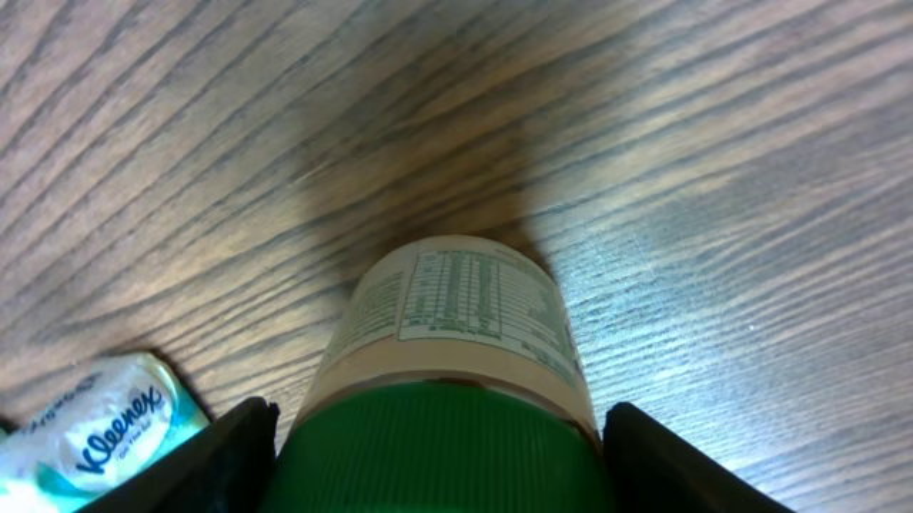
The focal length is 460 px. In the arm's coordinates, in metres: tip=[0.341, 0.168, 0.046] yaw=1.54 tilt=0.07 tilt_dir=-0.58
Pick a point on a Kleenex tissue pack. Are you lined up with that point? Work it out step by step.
Kleenex tissue pack: at (99, 426)
Spot straight below the gripper: (460, 286)
Offset right in the image ≈ -0.105 m
Offset up in the image ≈ -0.033 m
Image right, in the arm's axes = (cos(yaw), sin(yaw)) = (cos(1.54), sin(1.54)) = (0.031, 1.000)
Image up, in the arm's axes = (-sin(yaw), cos(yaw)) = (-1.000, 0.031)
Move = offset right * image right + offset up * image up = -0.105 * (0.031, 1.000) + (-0.033) * (-1.000, 0.031) = (0.030, -0.106) m
Target = tip + move = (0.341, 0.168) + (0.030, -0.106) = (0.371, 0.062) m
Length of the move = sqrt(0.030^2 + (-0.106)^2) = 0.110 m
Lined up (within 0.02 m)? 0.110 >= 0.02, so no
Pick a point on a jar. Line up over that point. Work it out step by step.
Jar: at (464, 321)
Spot straight below the gripper: (460, 286)
Offset right in the image ≈ 0.002 m
Offset up in the image ≈ 0.020 m (measured parallel to the ground, though from here the point appears below the landing spot)
Image right, in the arm's axes = (cos(yaw), sin(yaw)) = (cos(1.54), sin(1.54)) = (0.031, 1.000)
Image up, in the arm's axes = (-sin(yaw), cos(yaw)) = (-1.000, 0.031)
Move = offset right * image right + offset up * image up = 0.002 * (0.031, 1.000) + 0.020 * (-1.000, 0.031) = (-0.020, 0.003) m
Target = tip + move = (0.341, 0.168) + (-0.020, 0.003) = (0.321, 0.171) m
Length of the move = sqrt((-0.020)^2 + 0.003^2) = 0.02022 m
Lined up before the move (within 0.02 m)? 0.02022 >= 0.02, so no
